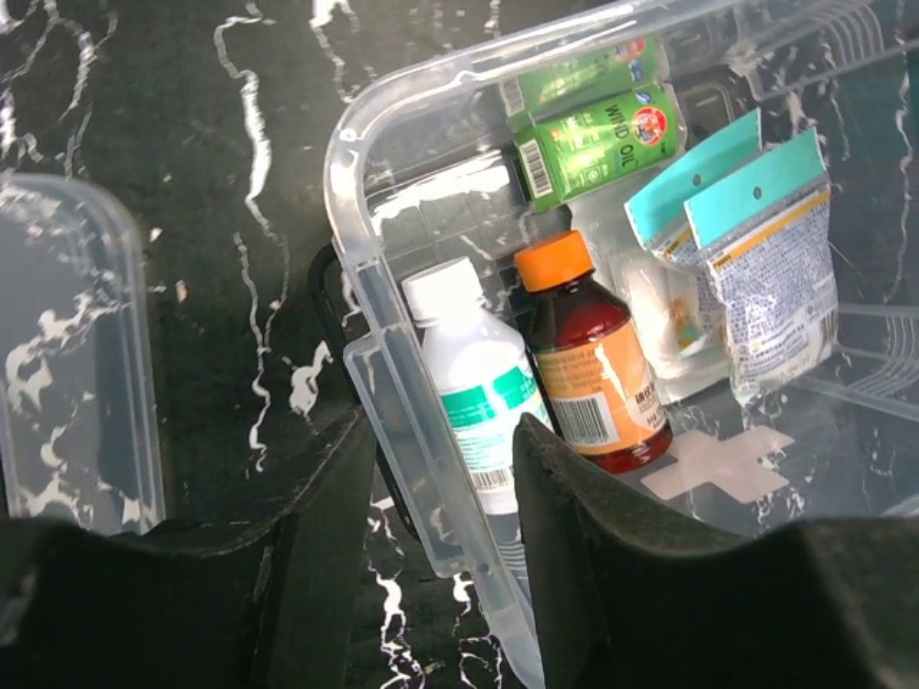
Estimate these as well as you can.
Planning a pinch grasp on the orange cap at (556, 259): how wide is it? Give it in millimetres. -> 18 millimetres.
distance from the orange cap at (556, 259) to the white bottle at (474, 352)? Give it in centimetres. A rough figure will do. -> 5 centimetres.
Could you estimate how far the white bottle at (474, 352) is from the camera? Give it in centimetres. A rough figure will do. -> 21 centimetres.
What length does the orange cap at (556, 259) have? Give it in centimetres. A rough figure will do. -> 3 centimetres.
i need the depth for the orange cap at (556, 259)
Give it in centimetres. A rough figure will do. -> 22 centimetres.
